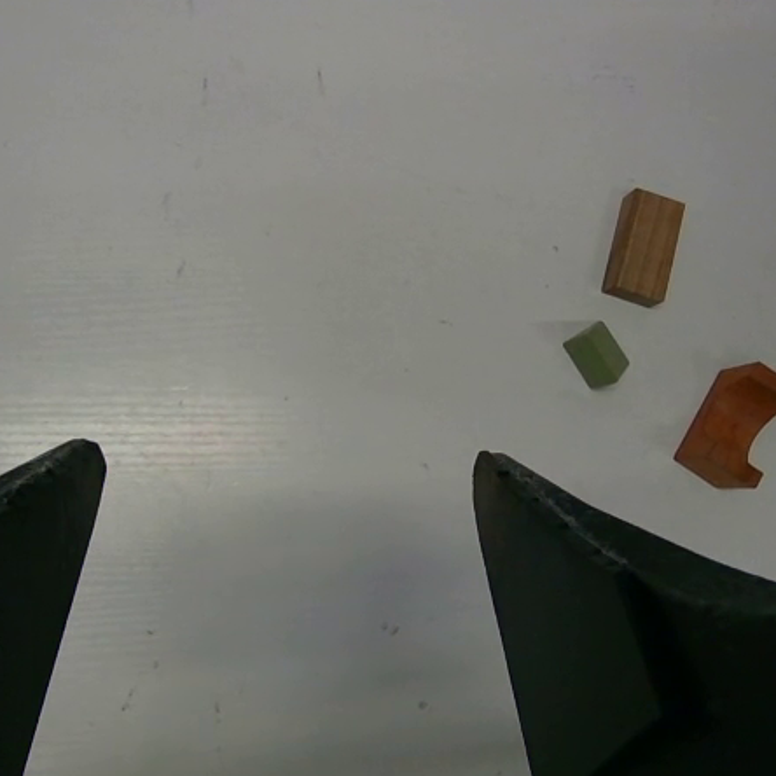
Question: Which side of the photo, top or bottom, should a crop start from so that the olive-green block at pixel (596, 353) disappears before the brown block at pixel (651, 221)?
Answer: bottom

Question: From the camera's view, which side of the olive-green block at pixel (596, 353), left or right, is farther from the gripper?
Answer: right

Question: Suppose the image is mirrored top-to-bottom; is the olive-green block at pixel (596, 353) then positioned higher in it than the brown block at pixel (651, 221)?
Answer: yes

